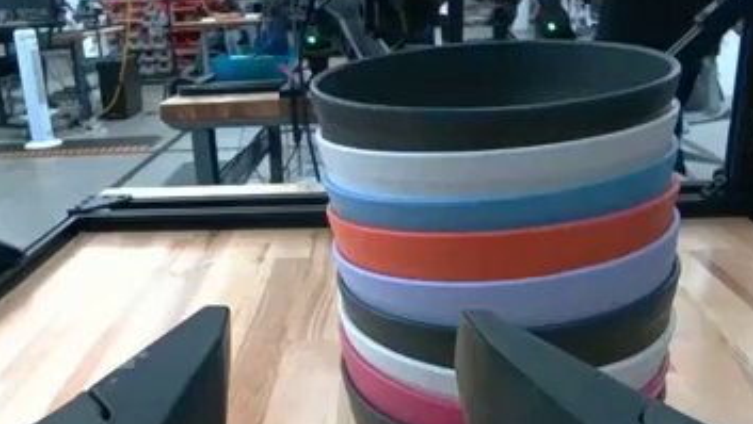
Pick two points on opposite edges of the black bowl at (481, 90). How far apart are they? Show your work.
Physical size ≈ 12.1 cm
Edge pixels: (317, 105), (675, 84)
Size in the image = √((675 − 317)² + (105 − 84)²) = 359 px
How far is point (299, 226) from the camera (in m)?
0.782
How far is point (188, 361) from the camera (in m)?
0.085
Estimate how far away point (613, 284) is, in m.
0.238
